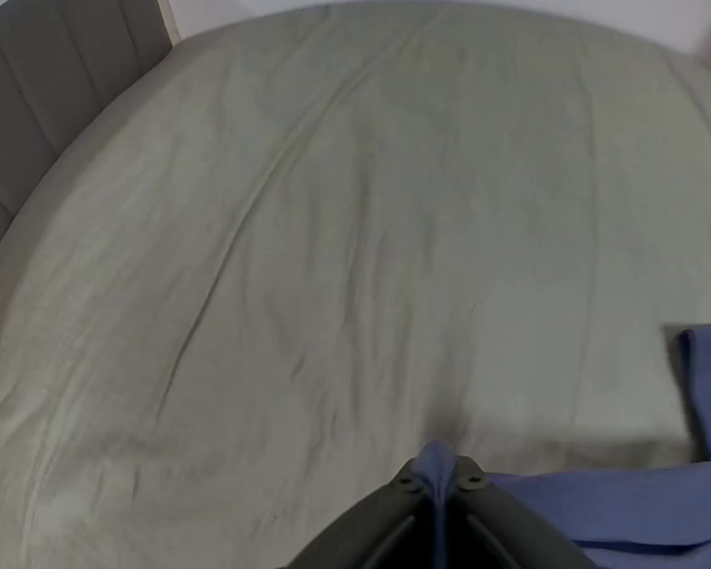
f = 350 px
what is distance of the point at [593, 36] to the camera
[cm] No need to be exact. Close to 49 cm.
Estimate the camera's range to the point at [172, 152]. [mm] The point at [172, 152] sits about 370 mm away.
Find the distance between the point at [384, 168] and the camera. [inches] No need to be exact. Maybe 11 in.
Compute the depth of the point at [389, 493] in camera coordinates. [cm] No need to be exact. Roughly 8 cm.
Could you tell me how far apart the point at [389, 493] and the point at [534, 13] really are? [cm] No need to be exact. Approximately 90 cm.
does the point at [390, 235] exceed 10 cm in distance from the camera yes
